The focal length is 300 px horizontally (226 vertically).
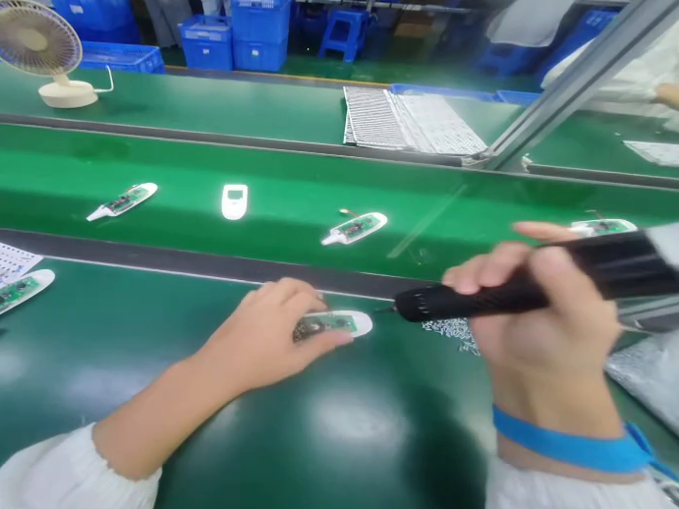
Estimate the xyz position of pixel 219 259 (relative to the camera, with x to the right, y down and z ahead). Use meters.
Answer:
(-0.153, 0.011, 0.373)

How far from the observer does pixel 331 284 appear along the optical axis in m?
0.43

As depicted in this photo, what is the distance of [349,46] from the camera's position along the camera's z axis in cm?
276.1

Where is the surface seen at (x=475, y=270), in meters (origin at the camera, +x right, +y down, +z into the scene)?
(0.089, 0.012, 0.238)

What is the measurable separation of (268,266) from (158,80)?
208.2cm

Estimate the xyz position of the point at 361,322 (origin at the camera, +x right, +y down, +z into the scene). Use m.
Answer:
(0.020, 0.095, 0.358)

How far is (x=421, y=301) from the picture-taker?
274mm

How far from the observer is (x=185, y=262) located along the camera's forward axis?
0.36 metres

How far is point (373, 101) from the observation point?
696mm

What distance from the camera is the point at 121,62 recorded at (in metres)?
1.37

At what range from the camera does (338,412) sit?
25.65 inches

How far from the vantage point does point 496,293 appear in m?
0.24

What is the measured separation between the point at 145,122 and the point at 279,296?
67.3 centimetres

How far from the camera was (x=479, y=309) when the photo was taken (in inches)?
10.01

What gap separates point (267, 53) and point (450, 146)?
2837mm
